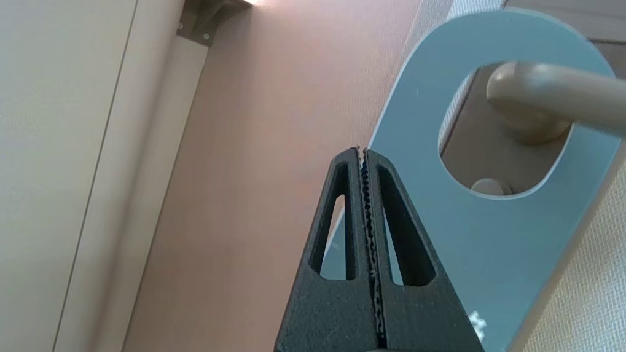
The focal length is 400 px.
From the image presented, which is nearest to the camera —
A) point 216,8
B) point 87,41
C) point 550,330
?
point 550,330

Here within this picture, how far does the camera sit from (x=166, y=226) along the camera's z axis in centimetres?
51.2

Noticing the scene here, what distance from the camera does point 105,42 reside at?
1.197 feet

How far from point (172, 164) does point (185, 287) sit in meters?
0.155

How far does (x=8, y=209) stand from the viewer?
0.379m

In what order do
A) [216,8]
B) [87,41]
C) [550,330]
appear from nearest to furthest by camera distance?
[550,330] < [87,41] < [216,8]

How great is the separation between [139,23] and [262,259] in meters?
0.252

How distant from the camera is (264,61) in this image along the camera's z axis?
39.4cm

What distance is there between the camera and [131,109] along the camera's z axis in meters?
0.407

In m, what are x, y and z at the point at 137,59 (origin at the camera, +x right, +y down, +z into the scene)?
(-0.171, -0.114, 0.388)

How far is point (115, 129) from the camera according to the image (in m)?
0.406

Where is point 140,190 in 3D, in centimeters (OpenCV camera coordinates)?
(-20.6, 1.7, 47.7)

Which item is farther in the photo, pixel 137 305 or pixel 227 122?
pixel 137 305

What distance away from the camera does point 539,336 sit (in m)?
0.176

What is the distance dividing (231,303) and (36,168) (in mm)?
228

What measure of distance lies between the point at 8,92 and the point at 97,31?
90 mm

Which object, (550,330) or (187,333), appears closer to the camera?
(550,330)

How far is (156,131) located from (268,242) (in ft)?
0.660

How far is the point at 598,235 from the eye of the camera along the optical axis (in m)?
0.164

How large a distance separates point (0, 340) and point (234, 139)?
330mm

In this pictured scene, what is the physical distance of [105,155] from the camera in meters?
0.412

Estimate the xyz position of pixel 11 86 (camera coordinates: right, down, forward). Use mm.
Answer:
(-253, -75, 336)

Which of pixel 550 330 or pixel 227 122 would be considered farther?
pixel 227 122
